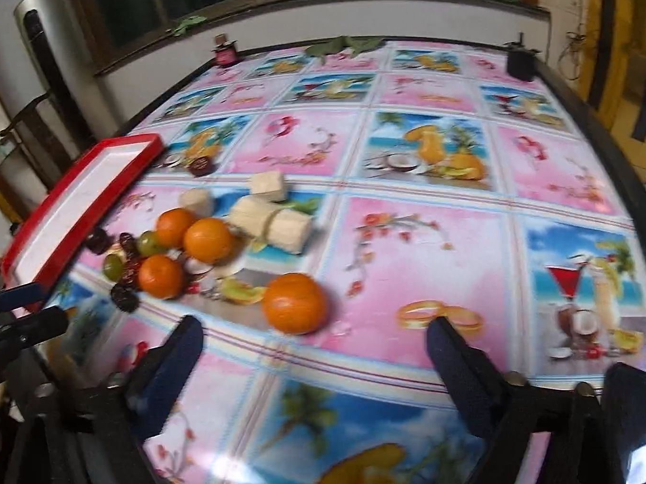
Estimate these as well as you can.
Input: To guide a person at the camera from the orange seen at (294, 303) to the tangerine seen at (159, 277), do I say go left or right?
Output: Left
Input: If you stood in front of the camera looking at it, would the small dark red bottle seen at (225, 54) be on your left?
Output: No
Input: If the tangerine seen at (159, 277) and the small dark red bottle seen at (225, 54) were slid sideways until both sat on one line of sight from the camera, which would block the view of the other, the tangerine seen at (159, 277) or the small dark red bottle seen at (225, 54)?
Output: The tangerine
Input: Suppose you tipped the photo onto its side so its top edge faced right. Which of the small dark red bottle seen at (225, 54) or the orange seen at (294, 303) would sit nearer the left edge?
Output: The orange
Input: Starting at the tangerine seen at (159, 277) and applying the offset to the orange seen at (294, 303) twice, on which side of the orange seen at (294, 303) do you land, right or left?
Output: Right
